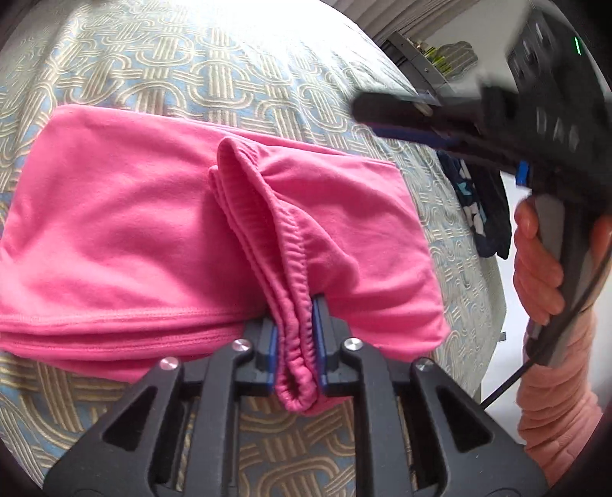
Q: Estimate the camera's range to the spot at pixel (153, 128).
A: 0.11 meters.
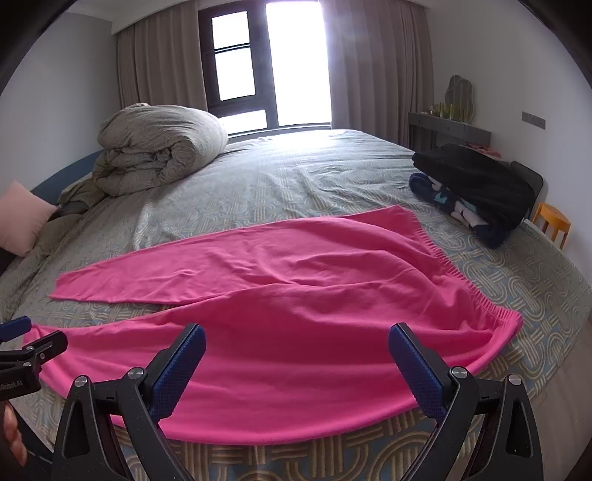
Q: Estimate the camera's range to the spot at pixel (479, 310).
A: 0.21 meters.
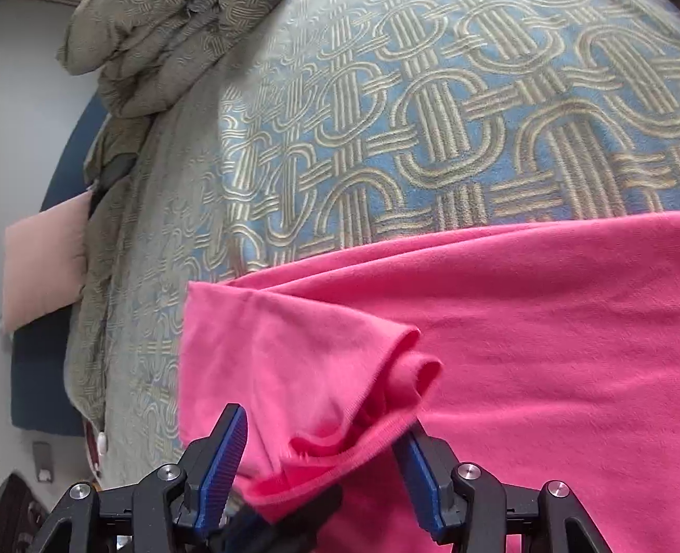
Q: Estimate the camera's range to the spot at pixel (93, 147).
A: 0.83 meters.
